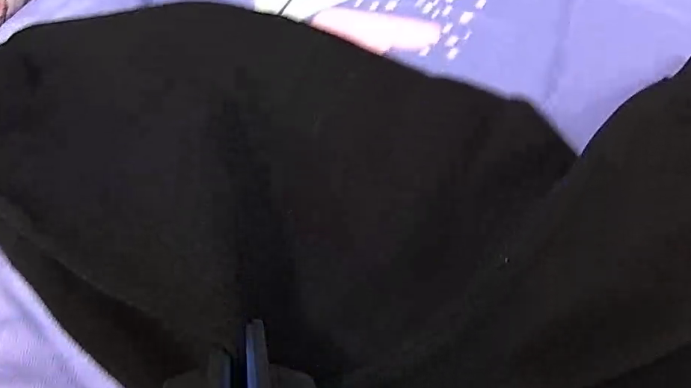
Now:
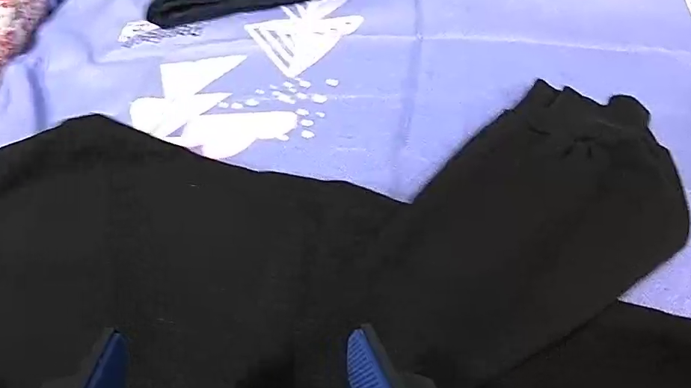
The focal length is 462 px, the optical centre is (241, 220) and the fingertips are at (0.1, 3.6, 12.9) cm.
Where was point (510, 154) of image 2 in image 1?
[661, 131]
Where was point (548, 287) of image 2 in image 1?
[676, 291]
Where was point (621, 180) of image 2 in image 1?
out of view
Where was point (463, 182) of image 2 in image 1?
[617, 150]
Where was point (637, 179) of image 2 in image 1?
out of view
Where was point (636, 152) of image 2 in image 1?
out of view
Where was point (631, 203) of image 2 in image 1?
out of view
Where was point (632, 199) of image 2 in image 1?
out of view
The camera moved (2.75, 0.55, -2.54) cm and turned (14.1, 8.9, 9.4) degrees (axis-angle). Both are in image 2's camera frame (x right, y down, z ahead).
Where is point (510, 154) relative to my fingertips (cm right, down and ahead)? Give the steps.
In image 1: (661, 131)
Lens distortion: too large to triangulate
Depth ≈ 21.2 cm
Right of the camera ≈ 14.2 cm
Down from the camera ≈ -3.5 cm
Offset = (right, down, depth) - fingertips = (14.2, -3.5, 21.2) - (0.1, 3.6, 12.9) = (14.1, -7.1, 8.3) cm
Between the fingers? no
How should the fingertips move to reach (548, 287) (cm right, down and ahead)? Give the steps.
In image 1: (676, 291)
Lens distortion: too large to triangulate
Depth ≈ 16.2 cm
Right of the camera ≈ 13.0 cm
Down from the camera ≈ 2.8 cm
Offset = (right, down, depth) - fingertips = (13.0, 2.8, 16.2) - (0.1, 3.6, 12.9) = (12.9, -0.8, 3.3) cm
Between the fingers? no
